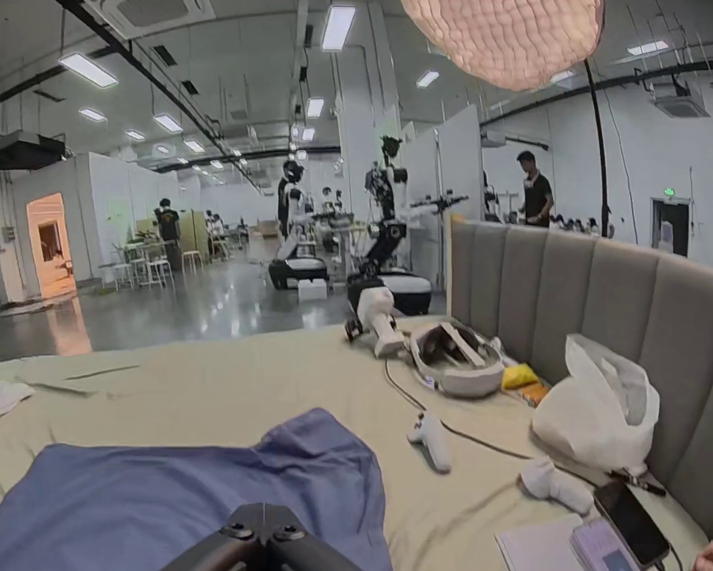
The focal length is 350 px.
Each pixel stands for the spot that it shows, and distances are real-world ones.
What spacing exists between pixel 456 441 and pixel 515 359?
0.419 m

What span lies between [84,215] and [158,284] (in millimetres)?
2687

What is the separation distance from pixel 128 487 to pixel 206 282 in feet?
17.343

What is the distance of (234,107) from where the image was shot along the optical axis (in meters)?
7.921

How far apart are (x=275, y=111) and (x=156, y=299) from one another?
6157 millimetres

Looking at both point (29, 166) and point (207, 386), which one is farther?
point (29, 166)

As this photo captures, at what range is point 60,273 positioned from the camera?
18.938 ft

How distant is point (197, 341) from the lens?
1078 millimetres

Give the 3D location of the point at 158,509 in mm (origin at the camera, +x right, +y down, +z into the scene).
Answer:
(-271, 315, 360)

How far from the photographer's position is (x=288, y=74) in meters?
7.813

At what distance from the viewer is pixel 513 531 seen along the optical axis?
0.362 meters

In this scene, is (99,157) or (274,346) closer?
(274,346)

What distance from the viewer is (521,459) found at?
1.677 ft

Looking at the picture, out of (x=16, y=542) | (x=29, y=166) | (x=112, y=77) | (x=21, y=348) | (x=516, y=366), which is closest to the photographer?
(x=16, y=542)

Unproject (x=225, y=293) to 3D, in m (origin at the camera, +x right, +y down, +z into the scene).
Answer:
(-1.705, 0.070, 4.337)

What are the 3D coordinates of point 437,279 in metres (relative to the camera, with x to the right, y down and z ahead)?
(0.914, -0.091, 3.916)

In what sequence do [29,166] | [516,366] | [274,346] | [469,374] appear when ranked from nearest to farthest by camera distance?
[469,374], [516,366], [274,346], [29,166]

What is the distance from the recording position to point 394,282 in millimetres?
2852

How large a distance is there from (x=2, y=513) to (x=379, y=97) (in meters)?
7.015

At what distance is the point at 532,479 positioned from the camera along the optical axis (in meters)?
0.435

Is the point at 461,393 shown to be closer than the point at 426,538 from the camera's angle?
No

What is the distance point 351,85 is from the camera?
5941 millimetres

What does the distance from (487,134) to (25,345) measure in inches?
462.60
